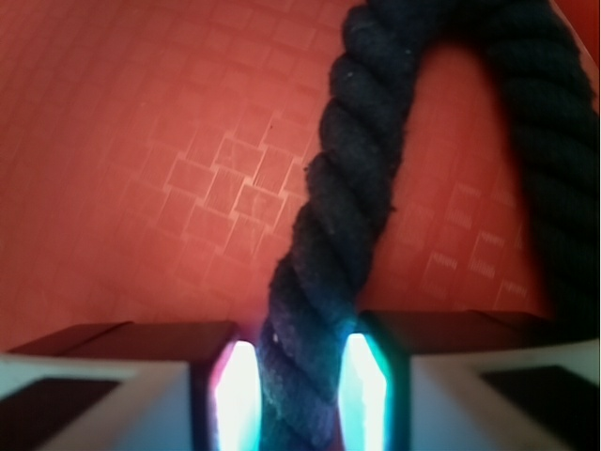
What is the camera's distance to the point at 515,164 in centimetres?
9.2

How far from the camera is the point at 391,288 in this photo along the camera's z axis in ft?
0.294

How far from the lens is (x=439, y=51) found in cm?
9.6

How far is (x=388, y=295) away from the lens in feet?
0.293

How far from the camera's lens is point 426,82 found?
0.096 m

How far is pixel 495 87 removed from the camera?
9.5 centimetres
